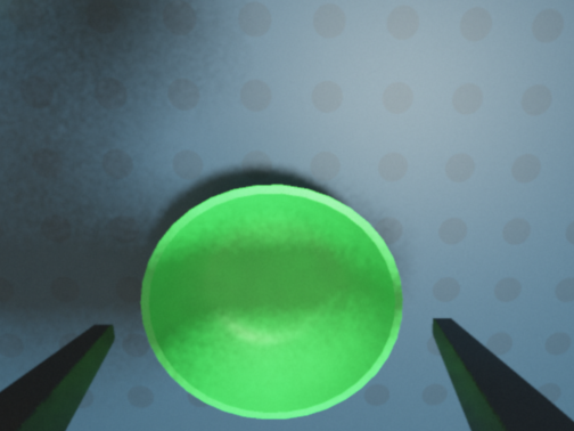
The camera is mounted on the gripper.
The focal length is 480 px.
<question>Camera-to-spot at x=98, y=391 range?</question>
<answer>23.3 centimeters</answer>
<question>What distance is the bowl at pixel x=271, y=301 from the camera at?</question>
<answer>21.2 centimeters</answer>
<question>For this image, determine the depth of the spot at x=234, y=22.</question>
<answer>17.9 centimeters</answer>
<question>Determine whether the spot at x=318, y=359 or the spot at x=523, y=6 is closer to the camera.</question>
<answer>the spot at x=523, y=6</answer>
<question>The spot at x=26, y=153 is how far from the camera?</question>
<answer>19.6 centimeters</answer>
<question>Compute the norm of the vector from the spot at x=380, y=316 to the bowl at pixel x=271, y=301.</question>
<answer>4.9 centimeters</answer>
